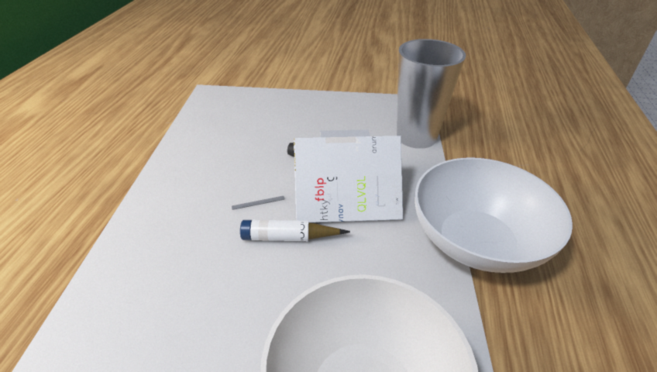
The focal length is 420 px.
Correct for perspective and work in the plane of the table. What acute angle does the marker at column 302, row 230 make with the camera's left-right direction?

1°

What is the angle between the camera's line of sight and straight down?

49°

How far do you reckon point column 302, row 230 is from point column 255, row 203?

65 millimetres

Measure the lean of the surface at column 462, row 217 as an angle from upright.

90°

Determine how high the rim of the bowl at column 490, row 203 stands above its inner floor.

39 millimetres

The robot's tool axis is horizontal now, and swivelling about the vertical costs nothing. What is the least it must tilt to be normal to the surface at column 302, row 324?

27°

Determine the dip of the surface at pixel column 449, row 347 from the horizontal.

67°

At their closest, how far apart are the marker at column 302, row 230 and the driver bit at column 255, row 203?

27 millimetres

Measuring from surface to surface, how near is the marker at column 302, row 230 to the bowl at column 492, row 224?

58 millimetres

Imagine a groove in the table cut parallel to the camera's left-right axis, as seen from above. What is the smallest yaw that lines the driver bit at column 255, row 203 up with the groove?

17°

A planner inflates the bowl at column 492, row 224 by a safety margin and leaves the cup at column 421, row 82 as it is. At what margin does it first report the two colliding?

72 millimetres

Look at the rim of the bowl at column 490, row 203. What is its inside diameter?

115 millimetres

